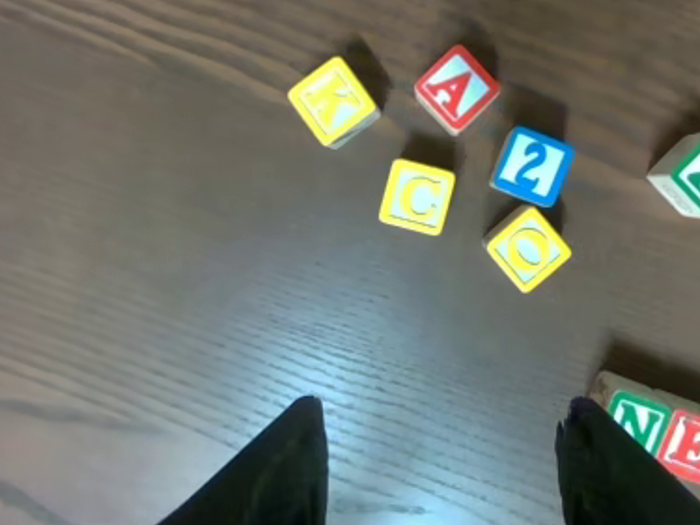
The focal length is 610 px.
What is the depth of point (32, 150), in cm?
30.6
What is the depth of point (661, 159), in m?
0.307
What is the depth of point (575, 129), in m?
0.307
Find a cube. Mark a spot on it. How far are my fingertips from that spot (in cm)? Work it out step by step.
Where the fingertips would meet: at (430, 431), depth ~ 9.5 cm
Cube: at (456, 88), depth ~ 27.6 cm
Ahead = object depth - fingertip depth = 27.6 - 9.5 = 18.1 cm
Right of the fingertips ~ 1.0 cm
Down from the fingertips ~ -9.2 cm
Distance = sqrt(ahead**2 + right**2 + down**2) = sqrt(18.1**2 + 1.0**2 + (-9.2)**2) = 20.3 cm
